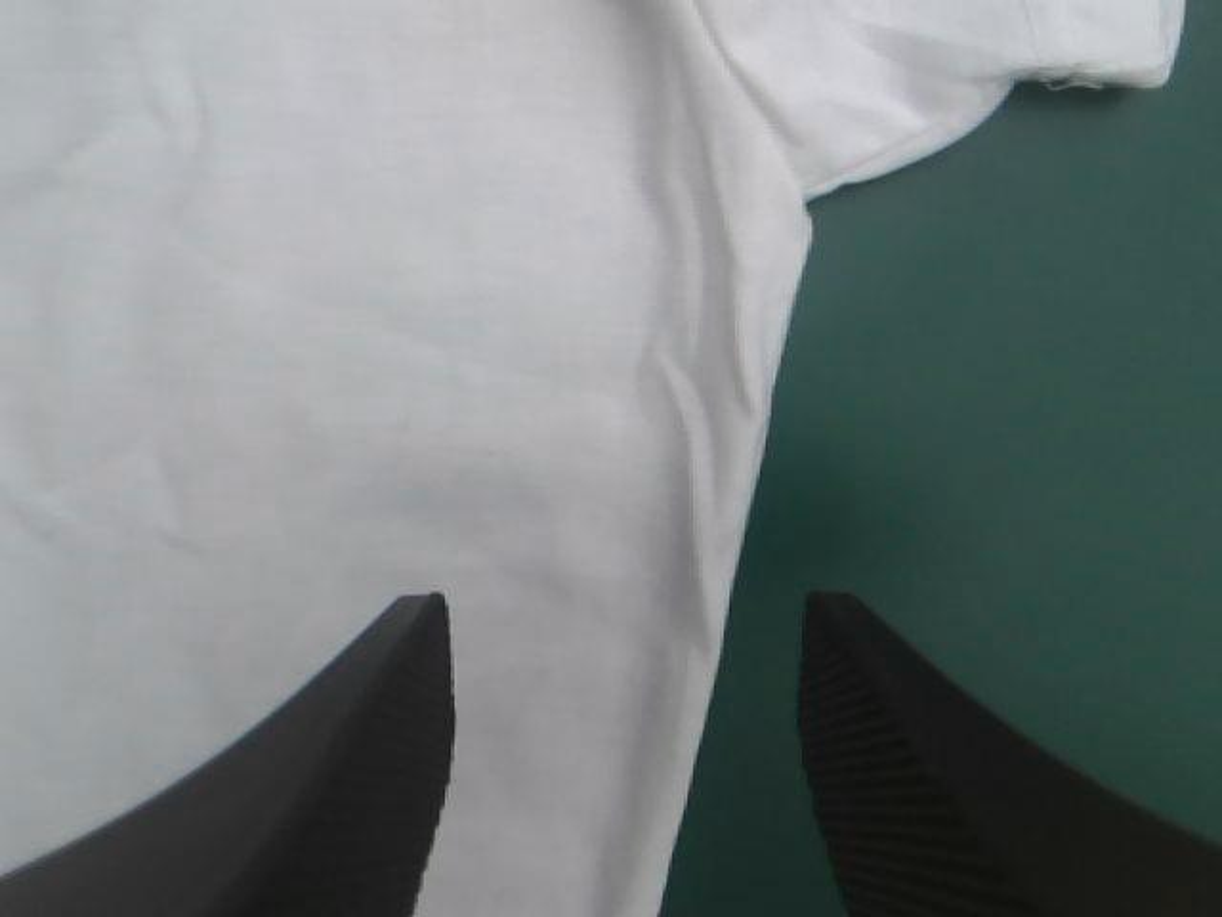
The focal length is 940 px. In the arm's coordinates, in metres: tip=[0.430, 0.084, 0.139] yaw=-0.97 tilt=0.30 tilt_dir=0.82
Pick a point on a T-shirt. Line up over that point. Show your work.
T-shirt: pixel (396, 297)
Where the gripper would land: (635, 560)
Error right in the image ≈ -0.046 m
Error up in the image ≈ 0.048 m
Image right, in the arm's axes = (cos(yaw), sin(yaw)) = (cos(-0.97), sin(-0.97)) = (0.565, -0.825)
Image up, in the arm's axes = (-sin(yaw), cos(yaw)) = (0.825, 0.565)
Move = error right × image right + error up × image up = -0.046 × (0.565, -0.825) + 0.048 × (0.825, 0.565) = (0.014, 0.065) m
New position = tip + move = (0.430, 0.084) + (0.014, 0.065) = (0.444, 0.149) m
Distance to move = √(0.014² + 0.065²) = 0.066 m
Lined up to begin with (within 0.02 m)? 0.066 ≥ 0.02, so no
